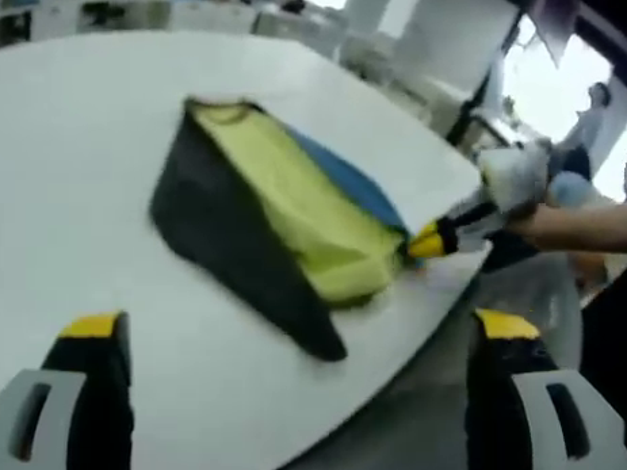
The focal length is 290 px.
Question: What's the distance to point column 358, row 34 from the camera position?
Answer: I'd say 113.9 inches.

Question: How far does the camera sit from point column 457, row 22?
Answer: 130.0 inches, roughly.

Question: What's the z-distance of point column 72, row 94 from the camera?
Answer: Roughly 14.0 inches.

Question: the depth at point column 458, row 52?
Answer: That's 139.9 inches.

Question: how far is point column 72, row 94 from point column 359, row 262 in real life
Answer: That's roughly 23.1 inches.

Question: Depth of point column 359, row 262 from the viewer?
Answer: Around 12.2 inches.

